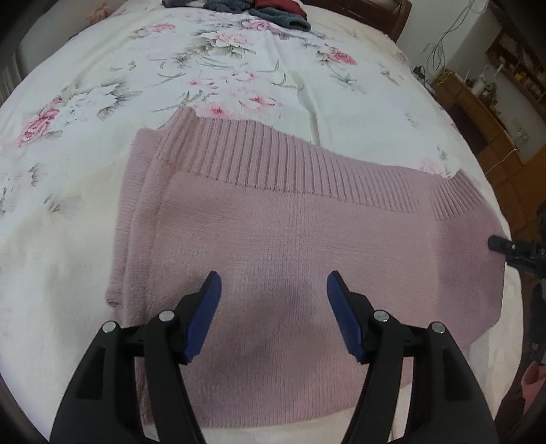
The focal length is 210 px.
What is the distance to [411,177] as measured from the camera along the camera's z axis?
0.775 feet

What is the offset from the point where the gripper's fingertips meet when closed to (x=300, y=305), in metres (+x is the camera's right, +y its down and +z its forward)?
(0.021, 0.027, 0.023)

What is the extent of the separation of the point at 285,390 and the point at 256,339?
0.155ft

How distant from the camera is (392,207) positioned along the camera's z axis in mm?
210

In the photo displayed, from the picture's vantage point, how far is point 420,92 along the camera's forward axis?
55.4cm

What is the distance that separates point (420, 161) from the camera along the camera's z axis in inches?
11.69

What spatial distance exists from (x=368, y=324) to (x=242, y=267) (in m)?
0.101

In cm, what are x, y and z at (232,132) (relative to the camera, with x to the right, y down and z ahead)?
(-4.1, -9.1, 19.0)

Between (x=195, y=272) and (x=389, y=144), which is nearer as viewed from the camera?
(x=195, y=272)

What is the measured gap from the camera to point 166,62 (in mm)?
245

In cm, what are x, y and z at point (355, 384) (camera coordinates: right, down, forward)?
(6.9, 13.5, 13.0)

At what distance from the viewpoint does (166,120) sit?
19.2 cm

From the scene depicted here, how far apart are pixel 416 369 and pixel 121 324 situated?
17.1 centimetres

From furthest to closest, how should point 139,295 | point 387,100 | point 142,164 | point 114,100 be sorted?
point 387,100, point 114,100, point 142,164, point 139,295

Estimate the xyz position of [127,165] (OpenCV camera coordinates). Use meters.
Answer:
(-0.137, -0.056, 0.155)

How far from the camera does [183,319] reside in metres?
0.075

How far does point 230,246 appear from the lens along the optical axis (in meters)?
0.155

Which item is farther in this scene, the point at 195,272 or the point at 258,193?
the point at 258,193

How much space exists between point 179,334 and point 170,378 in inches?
0.92

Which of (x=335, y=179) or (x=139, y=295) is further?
(x=335, y=179)

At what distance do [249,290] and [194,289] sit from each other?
0.040 meters

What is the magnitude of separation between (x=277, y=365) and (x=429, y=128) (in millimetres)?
566

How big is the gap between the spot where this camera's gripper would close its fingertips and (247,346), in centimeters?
5.4

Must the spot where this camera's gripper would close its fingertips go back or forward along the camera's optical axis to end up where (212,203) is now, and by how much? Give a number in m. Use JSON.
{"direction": "forward", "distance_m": 0.032}

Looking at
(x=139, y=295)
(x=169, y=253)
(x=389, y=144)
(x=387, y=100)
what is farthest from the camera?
(x=387, y=100)

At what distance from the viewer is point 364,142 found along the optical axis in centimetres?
27.4

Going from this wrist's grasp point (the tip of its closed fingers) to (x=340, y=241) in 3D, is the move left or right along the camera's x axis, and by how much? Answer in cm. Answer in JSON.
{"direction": "right", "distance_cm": 5.9}
